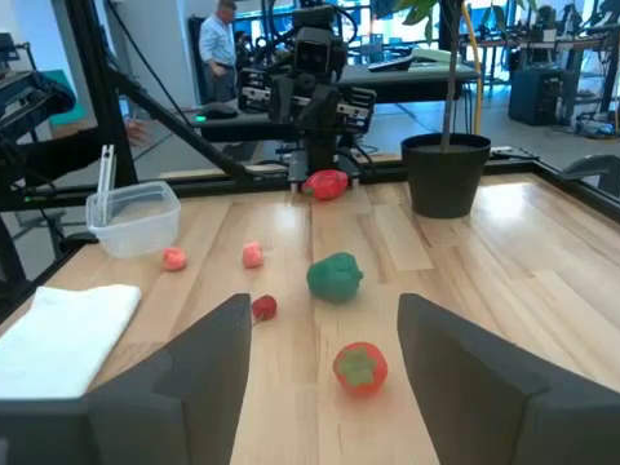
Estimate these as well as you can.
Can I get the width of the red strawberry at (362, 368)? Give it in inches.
That'd be about 1.4 in.
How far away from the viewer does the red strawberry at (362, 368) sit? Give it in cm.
Roughly 29.9 cm.
